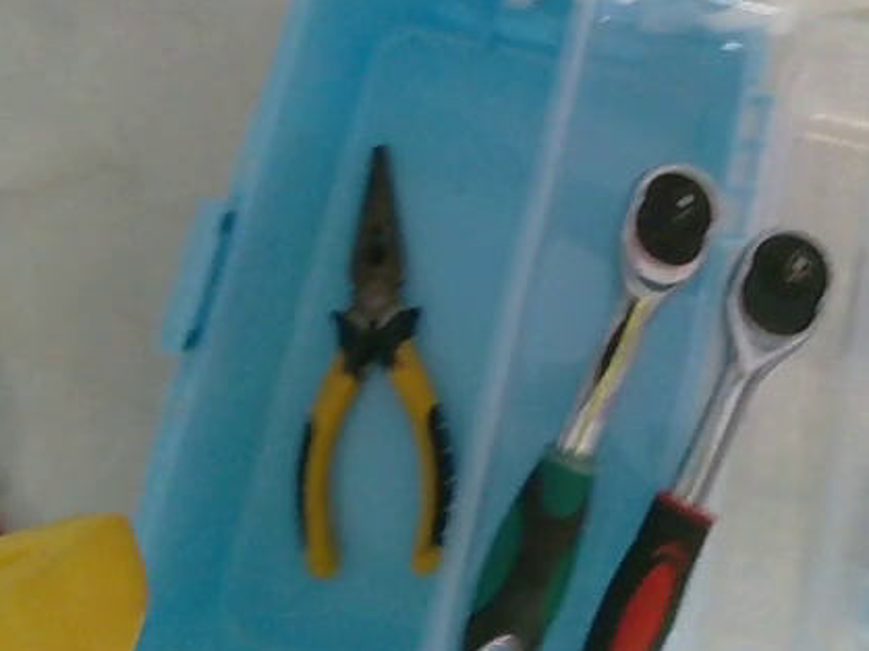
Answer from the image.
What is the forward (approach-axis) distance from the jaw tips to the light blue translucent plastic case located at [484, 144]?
About 24.6 cm
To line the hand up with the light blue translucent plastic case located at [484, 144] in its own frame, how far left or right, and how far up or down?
Left: 2.3 cm, down: 3.5 cm
